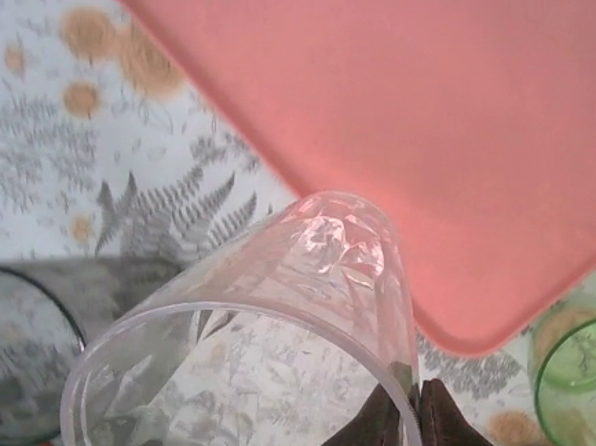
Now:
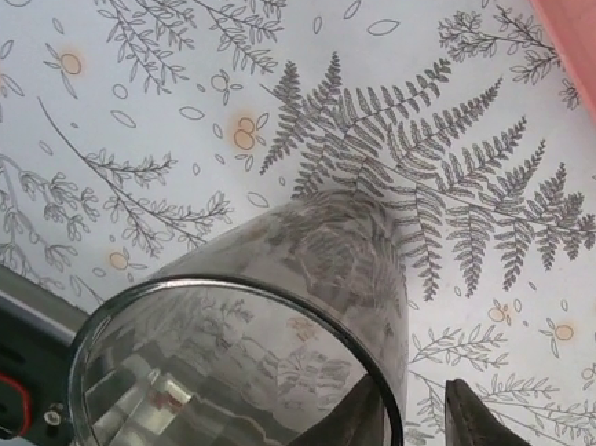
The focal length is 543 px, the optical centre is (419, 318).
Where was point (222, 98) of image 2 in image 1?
[64, 210]
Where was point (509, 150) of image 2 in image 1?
[251, 214]
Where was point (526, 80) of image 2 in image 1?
[250, 171]
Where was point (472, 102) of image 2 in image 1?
[221, 189]
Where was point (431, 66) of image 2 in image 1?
[190, 171]
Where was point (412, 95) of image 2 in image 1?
[182, 190]
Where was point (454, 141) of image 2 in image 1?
[215, 214]
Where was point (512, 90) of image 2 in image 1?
[243, 178]
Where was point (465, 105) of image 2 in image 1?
[217, 191]
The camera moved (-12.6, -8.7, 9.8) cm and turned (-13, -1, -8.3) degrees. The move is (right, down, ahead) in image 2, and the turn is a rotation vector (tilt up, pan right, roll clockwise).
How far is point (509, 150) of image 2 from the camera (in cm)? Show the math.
Match in image 1: (251, 214)
Lens distortion: small
Corrected for the turn = (251, 214) rotated by (13, 1, 8.3) degrees = (276, 54)
Shift in x = 276 - 509 = -233 px
Pixels from centre = 276 - 419 = -143 px
Depth = (focal length * move right - pixels from centre * move ahead) / shift = (543 * (-12.6) - (-143) * 9.8) / (-233) = (-6841.8 - (-1401.4)) / (-233) = -5440.4 / (-233) = 23.3 cm
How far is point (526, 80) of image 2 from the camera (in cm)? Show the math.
Match in image 1: (250, 171)
Lens distortion: small
Corrected for the turn = (250, 171) rotated by (13, 1, 8.3) degrees = (279, 4)
Shift in x = 279 - 526 = -247 px
Pixels from centre = 279 - 419 = -140 px
Depth = (focal length * move right - pixels from centre * move ahead) / shift = (543 * (-12.6) - (-140) * 9.8) / (-247) = (-6841.8 - (-1372)) / (-247) = -5469.8 / (-247) = 22.1 cm
